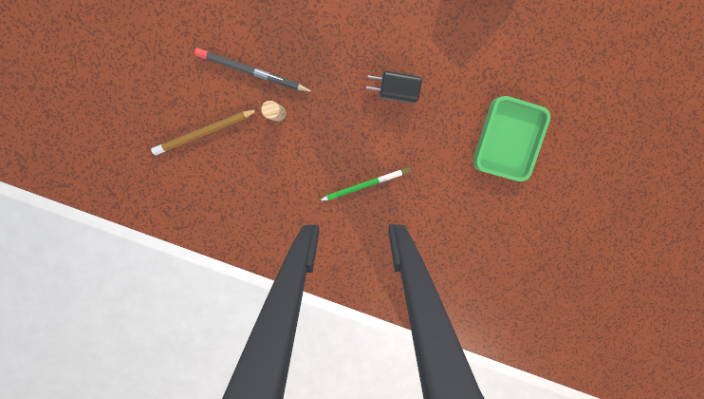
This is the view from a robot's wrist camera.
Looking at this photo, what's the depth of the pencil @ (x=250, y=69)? 36.2 cm
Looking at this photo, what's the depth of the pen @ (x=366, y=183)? 38.7 cm
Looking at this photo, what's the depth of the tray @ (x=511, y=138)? 38.1 cm
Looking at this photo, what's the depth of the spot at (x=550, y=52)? 36.5 cm
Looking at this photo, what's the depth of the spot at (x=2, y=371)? 124.7 cm
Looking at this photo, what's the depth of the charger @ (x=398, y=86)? 34.9 cm
